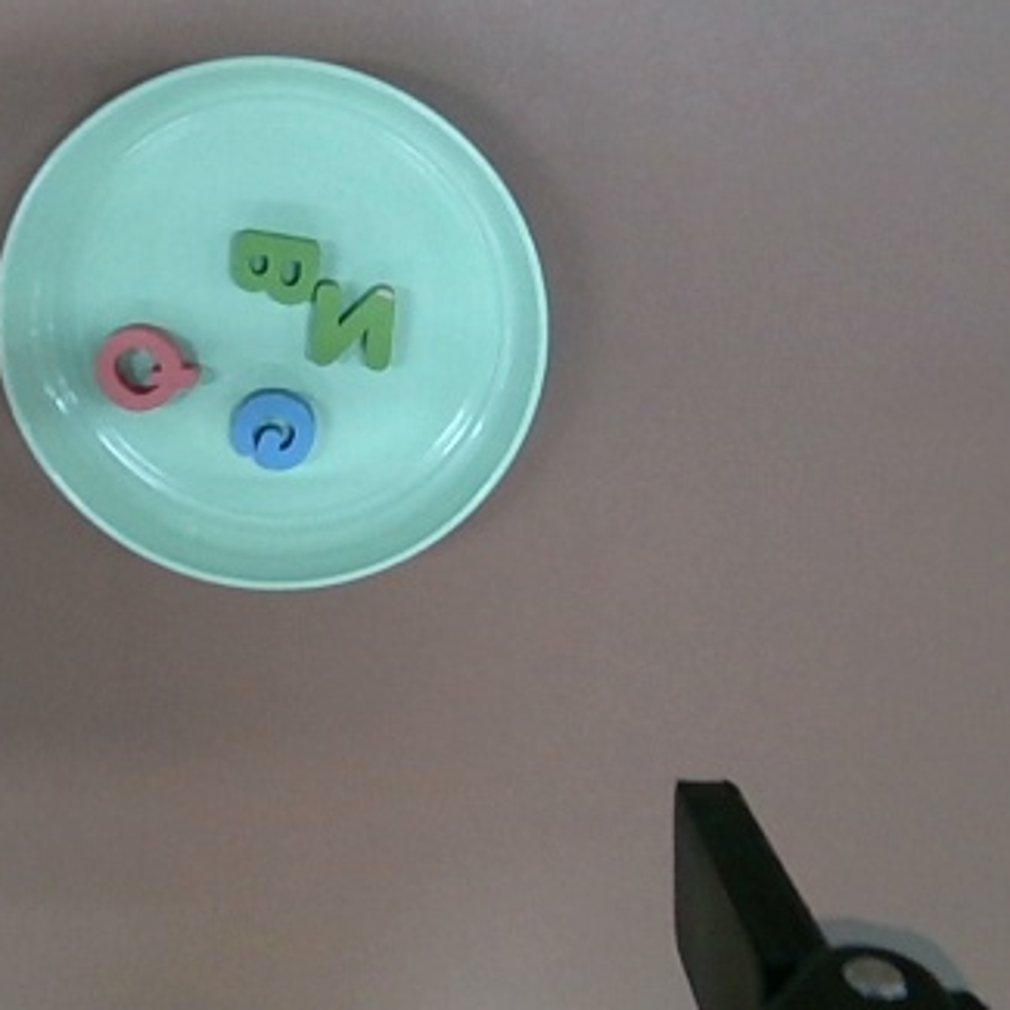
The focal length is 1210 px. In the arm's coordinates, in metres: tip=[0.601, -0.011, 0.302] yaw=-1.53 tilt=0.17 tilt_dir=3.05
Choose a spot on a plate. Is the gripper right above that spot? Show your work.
Plate: at (66, 399)
Spot straight below the gripper: (378, 307)
Error right in the image ≈ -0.116 m
Error up in the image ≈ -0.032 m
Image right, in the arm's axes = (cos(yaw), sin(yaw)) = (cos(-1.53), sin(-1.53)) = (0.041, -0.999)
Image up, in the arm's axes = (-sin(yaw), cos(yaw)) = (0.999, 0.041)
Move = error right * image right + error up * image up = -0.116 * (0.041, -0.999) + (-0.032) * (0.999, 0.041) = (-0.037, 0.115) m
Target = tip + move = (0.601, -0.011) + (-0.037, 0.115) = (0.564, 0.104) m
Distance to move = sqrt((-0.037)^2 + 0.115^2) = 0.121 m
Lined up (within 0.02 m)? 0.121 >= 0.02, so no
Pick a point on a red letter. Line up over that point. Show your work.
Red letter: at (150, 365)
Spot straight below the gripper: (378, 307)
Error right in the image ≈ -0.087 m
Error up in the image ≈ -0.022 m
Image right, in the arm's axes = (cos(yaw), sin(yaw)) = (cos(-1.53), sin(-1.53)) = (0.041, -0.999)
Image up, in the arm's axes = (-sin(yaw), cos(yaw)) = (0.999, 0.041)
Move = error right * image right + error up * image up = -0.087 * (0.041, -0.999) + (-0.022) * (0.999, 0.041) = (-0.026, 0.086) m
Target = tip + move = (0.601, -0.011) + (-0.026, 0.086) = (0.575, 0.075) m
Distance to move = sqrt((-0.026)^2 + 0.086^2) = 0.090 m
Lined up before moving (within 0.02 m)? 0.090 >= 0.02, so no
